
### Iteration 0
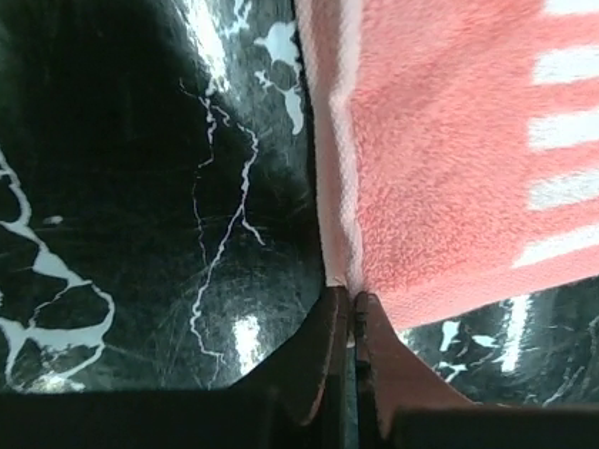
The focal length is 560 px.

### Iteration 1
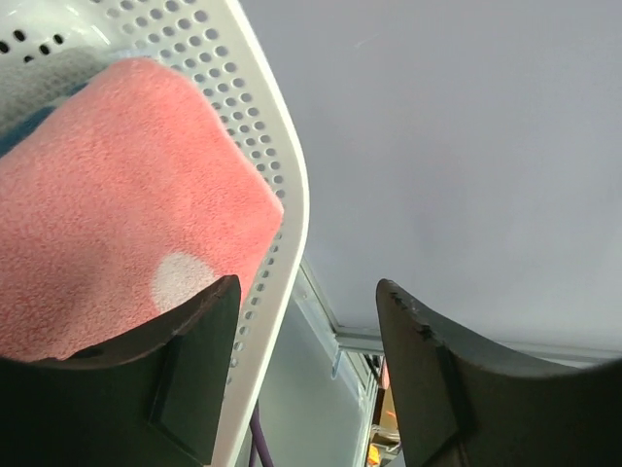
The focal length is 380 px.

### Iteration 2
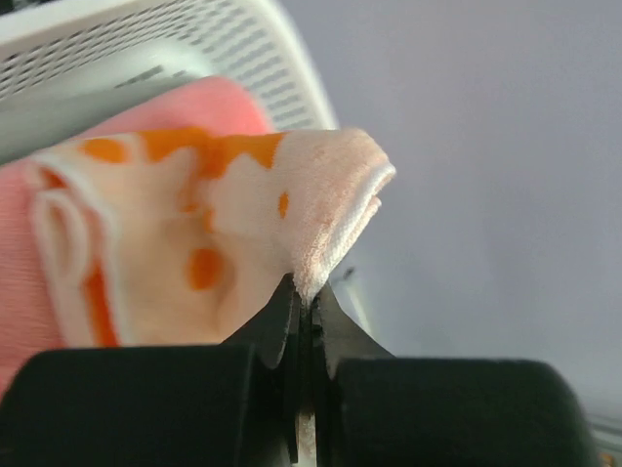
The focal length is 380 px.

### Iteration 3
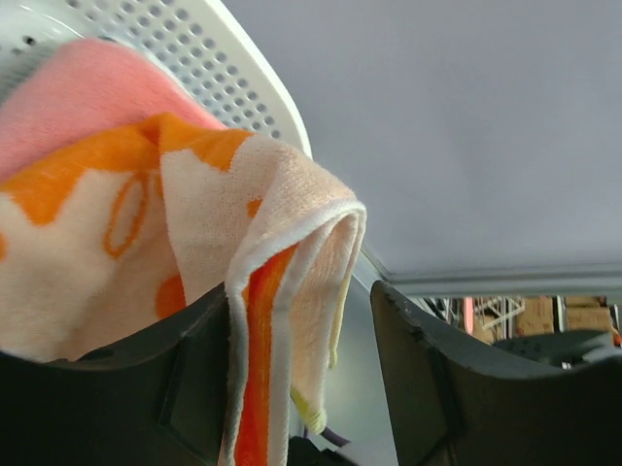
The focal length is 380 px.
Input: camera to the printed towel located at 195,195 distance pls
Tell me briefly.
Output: Roughly 139 millimeters.
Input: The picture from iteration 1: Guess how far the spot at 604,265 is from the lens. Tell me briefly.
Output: 377 millimeters, roughly.
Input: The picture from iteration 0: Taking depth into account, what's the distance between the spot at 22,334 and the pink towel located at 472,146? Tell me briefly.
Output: Estimated: 129 millimeters.
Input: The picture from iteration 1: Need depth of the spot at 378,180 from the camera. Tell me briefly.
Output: That's 366 millimeters.
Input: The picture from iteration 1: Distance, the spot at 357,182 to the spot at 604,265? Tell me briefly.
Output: Estimated: 262 millimeters.
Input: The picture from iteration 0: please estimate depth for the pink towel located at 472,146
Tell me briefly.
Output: It's about 159 millimeters away.
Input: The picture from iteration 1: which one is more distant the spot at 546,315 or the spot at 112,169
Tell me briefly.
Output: The spot at 546,315 is deeper.
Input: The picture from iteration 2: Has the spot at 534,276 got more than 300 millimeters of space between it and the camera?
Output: Yes.
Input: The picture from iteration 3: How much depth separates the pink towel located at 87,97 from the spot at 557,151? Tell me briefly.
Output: That's about 188 millimeters.
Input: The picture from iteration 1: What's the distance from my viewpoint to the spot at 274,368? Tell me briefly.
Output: Around 425 millimeters.
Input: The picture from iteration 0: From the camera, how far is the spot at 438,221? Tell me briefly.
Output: Its depth is about 166 millimeters.
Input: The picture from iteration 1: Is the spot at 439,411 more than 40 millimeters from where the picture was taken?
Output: Yes.
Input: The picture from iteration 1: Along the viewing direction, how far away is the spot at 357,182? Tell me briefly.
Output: Around 375 millimeters.
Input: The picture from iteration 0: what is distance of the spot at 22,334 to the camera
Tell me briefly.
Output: 140 millimeters or so.
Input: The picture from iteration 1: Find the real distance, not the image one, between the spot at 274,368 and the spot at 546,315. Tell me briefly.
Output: That's roughly 337 millimeters.
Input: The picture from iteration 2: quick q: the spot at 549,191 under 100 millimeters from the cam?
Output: No.
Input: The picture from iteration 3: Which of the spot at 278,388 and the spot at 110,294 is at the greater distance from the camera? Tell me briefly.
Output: It would be the spot at 110,294.
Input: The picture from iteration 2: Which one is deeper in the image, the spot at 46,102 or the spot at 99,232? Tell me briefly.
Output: The spot at 46,102 lies farther out.
